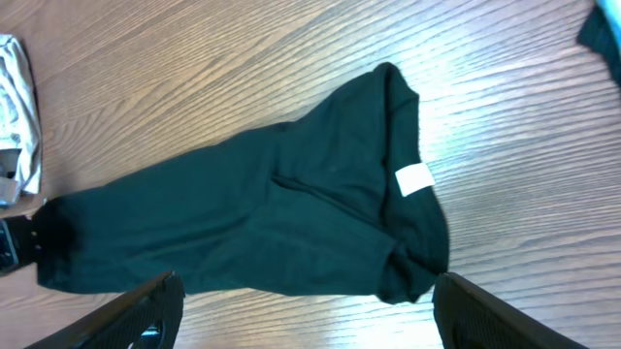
Measured from the fingertips, the black fabric at (x=596, y=37) is 33.2 cm away.
Along the tool axis, the white tag at (x=414, y=178) sits beyond the tool tip by 21.8 cm.
Centering the tool tip on the white tag at (x=414, y=178) calls for a sideways translation of 10.8 cm right.
